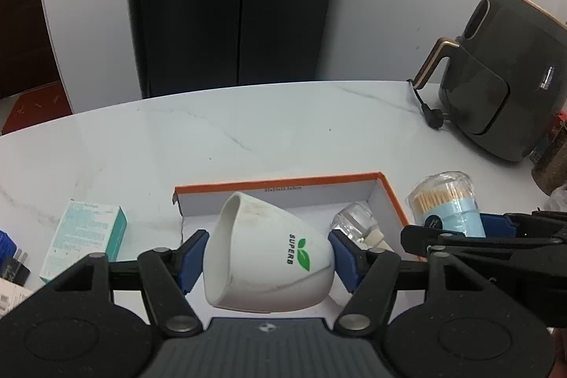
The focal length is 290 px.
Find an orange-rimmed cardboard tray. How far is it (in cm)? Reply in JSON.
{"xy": [282, 183], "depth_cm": 30.4}
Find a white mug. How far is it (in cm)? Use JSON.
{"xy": [266, 257], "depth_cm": 11.1}
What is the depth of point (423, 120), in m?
0.500
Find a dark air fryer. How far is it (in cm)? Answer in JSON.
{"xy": [505, 89], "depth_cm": 34.9}
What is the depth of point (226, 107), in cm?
46.1
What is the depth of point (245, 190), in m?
0.300
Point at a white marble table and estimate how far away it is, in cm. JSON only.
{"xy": [230, 129], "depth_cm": 42.5}
